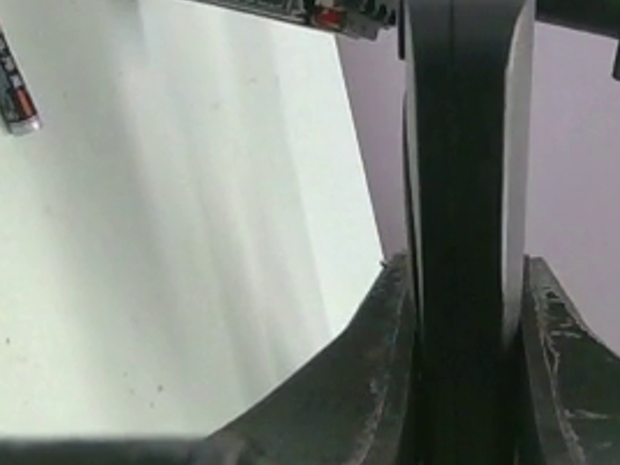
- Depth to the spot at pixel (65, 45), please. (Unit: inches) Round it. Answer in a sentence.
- Looking through the camera, the spot at pixel (65, 45) is about 14in away.
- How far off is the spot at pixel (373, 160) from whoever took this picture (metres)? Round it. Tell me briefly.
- The spot at pixel (373, 160) sits 0.80m from the camera.
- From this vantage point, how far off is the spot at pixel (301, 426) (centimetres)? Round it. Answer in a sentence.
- The camera sees the spot at pixel (301, 426) at a depth of 9cm.
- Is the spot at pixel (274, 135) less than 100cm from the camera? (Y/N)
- Y.
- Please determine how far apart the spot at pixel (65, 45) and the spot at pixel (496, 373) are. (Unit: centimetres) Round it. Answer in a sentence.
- The real-world distance between the spot at pixel (65, 45) and the spot at pixel (496, 373) is approximately 29cm.
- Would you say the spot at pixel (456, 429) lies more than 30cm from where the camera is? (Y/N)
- N.
